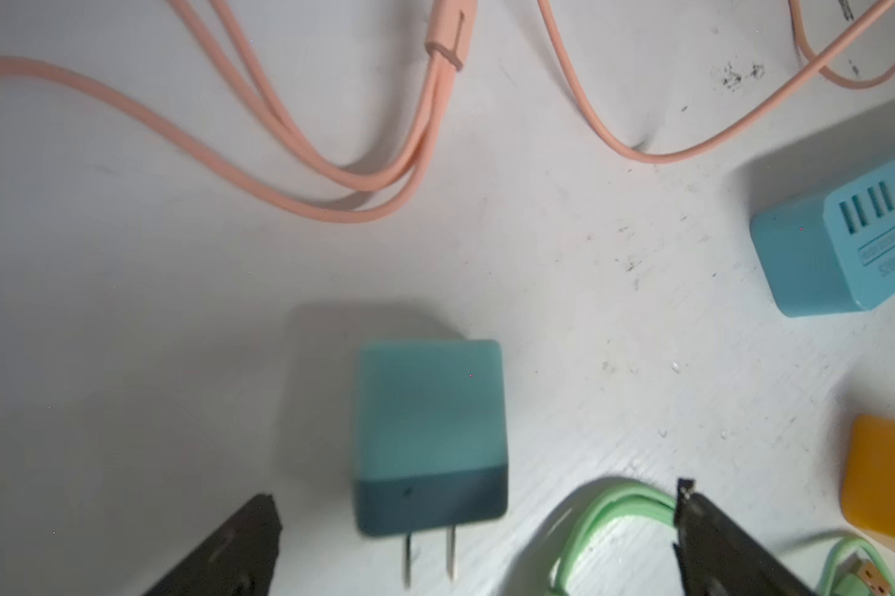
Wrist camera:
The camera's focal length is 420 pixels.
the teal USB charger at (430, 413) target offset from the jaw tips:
Left by 1 cm / up by 1 cm / forward by 2 cm
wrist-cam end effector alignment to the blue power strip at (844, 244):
Right by 15 cm / up by 2 cm
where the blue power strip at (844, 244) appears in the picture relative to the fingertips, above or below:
Above
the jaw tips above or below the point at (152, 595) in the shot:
Above
